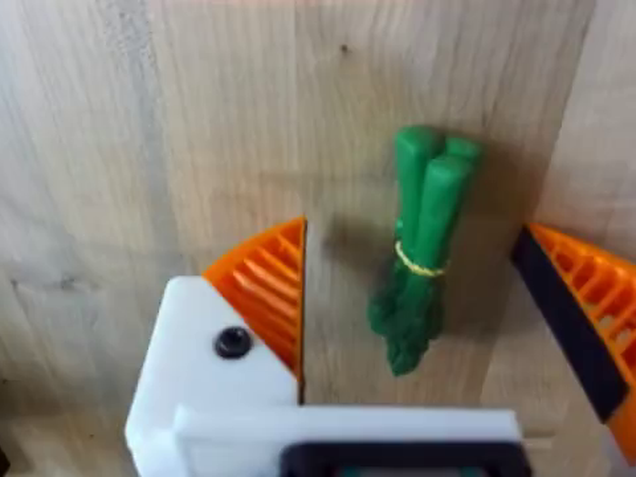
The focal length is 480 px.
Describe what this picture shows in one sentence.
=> A white gripper with orange fingers is held open around a green toy bundle of vegetable stalks, which looks like asparagus, on a wooden surface.
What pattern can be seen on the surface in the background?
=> Wood grain with a few knots
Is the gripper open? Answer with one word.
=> Yes
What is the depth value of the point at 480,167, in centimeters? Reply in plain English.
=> The range from the camera to the point at 480,167 is 18.5 cm.
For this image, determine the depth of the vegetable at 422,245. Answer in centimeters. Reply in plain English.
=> Relative to the camera, the vegetable at 422,245 sits at a depth of 18.3 cm.
